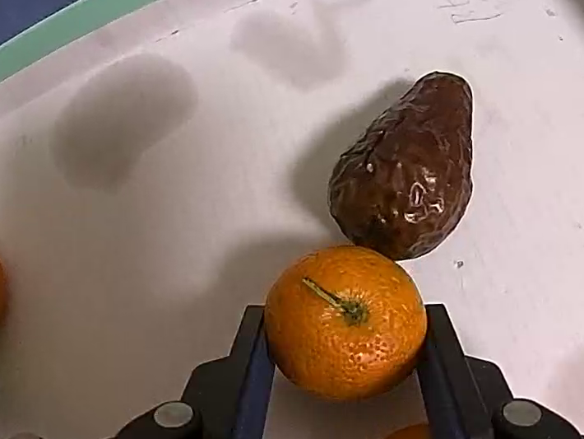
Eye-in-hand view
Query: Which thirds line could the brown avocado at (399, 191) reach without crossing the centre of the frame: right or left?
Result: right
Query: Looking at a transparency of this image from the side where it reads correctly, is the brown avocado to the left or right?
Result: right
